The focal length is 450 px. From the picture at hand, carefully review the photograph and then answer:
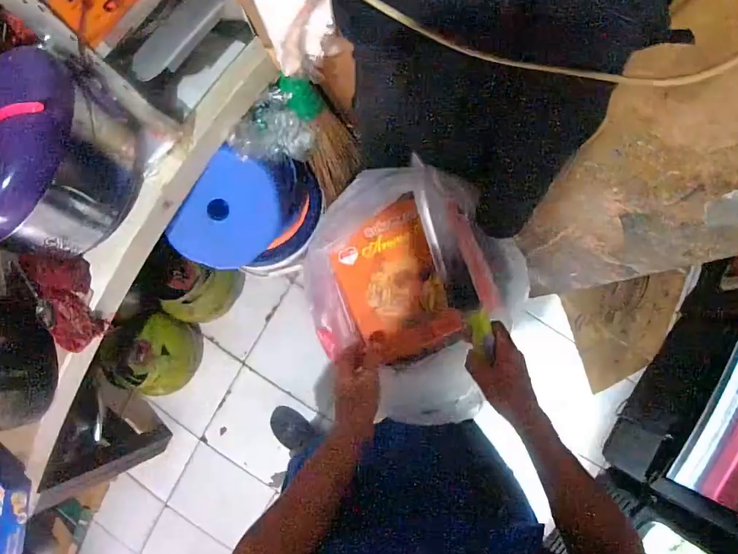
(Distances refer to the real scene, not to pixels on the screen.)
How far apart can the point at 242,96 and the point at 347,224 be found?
0.901 ft

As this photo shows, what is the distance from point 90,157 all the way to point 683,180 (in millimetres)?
760

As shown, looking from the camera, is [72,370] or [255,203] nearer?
[72,370]

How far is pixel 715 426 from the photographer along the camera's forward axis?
2.858 ft

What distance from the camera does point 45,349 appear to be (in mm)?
568

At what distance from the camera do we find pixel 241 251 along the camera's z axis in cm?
78.8

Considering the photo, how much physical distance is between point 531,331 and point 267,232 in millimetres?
878

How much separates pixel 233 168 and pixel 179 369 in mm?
713

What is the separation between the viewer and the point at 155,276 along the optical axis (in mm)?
1057

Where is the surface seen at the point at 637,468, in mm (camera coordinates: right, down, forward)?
(746, 522, 999)

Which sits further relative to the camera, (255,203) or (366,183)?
(255,203)

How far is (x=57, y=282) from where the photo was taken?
583 millimetres

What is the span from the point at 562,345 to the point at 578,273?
51.6 centimetres

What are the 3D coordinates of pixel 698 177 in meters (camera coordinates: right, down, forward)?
(0.349, -0.110, 0.374)

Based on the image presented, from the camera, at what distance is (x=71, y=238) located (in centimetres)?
52.0

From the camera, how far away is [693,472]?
0.840 meters

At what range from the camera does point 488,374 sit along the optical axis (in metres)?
0.532

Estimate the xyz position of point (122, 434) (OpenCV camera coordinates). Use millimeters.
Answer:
(-722, 456, 1112)

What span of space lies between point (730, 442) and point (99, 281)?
4.682ft

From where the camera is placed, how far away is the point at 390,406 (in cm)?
61.6
